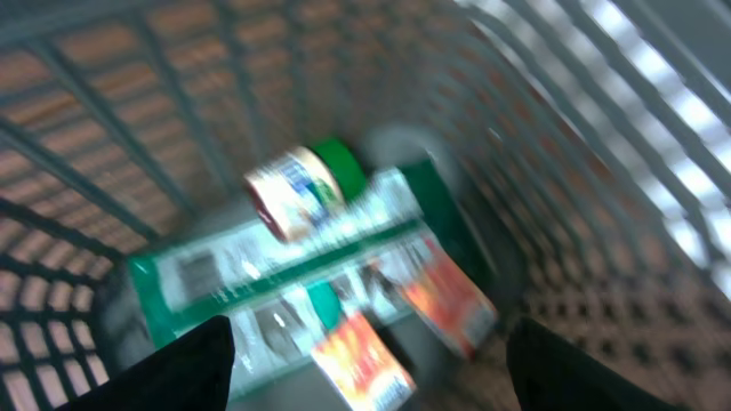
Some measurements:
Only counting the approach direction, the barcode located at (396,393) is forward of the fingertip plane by 5.3 inches.
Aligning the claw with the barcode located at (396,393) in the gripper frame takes 0.9 inches right and 7.8 inches down.
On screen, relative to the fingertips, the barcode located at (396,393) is lower.
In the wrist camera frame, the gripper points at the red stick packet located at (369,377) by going down.
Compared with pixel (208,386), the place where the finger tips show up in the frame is higher.
